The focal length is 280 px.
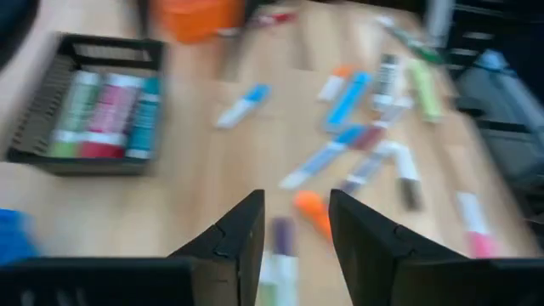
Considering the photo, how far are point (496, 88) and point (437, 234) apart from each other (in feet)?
7.145

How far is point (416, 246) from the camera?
0.064m

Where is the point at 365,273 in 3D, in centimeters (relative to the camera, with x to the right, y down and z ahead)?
(2.5, 3.2, 7.5)

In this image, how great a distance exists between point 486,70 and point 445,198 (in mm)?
2265

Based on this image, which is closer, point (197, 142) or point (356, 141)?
point (197, 142)

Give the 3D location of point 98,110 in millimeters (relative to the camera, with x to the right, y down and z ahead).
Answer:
(-178, -46, 278)

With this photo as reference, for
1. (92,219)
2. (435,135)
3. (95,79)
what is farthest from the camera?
(435,135)

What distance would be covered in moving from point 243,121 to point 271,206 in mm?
111

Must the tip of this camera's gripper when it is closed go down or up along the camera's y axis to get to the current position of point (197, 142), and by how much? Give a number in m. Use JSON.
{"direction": "up", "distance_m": 0.034}

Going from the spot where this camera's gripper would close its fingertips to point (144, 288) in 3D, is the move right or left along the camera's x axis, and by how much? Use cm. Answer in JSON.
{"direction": "left", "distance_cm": 2.7}

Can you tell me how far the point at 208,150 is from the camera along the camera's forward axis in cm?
29.9

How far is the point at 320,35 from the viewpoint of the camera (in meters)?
0.446

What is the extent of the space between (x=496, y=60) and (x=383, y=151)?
2.440 m

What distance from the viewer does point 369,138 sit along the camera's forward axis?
13.65 inches

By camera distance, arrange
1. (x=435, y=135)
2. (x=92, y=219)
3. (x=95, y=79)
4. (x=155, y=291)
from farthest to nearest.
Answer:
(x=435, y=135)
(x=95, y=79)
(x=92, y=219)
(x=155, y=291)

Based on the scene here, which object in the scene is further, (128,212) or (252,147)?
(252,147)

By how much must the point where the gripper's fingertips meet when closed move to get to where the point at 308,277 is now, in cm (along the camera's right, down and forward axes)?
(2.1, 9.1, 13.8)

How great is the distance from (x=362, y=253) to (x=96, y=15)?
1.524ft

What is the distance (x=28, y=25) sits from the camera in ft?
1.138

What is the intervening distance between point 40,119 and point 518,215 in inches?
20.42

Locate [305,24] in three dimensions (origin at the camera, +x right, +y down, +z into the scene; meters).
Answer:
(0.053, -0.218, 0.455)

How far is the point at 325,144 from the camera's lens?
0.331 metres

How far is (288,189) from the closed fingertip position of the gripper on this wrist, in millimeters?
181

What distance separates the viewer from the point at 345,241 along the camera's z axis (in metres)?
0.088

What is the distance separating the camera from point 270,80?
371 millimetres

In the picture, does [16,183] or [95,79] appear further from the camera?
[95,79]

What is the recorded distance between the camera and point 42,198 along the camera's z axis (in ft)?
0.799
